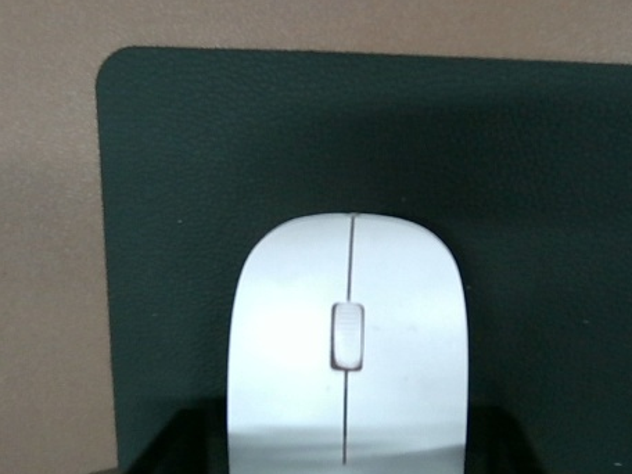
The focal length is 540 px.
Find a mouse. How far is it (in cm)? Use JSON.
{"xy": [349, 334], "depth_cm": 12.7}
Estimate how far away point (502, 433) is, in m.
0.140
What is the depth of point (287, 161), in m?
0.137
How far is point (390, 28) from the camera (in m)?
0.131
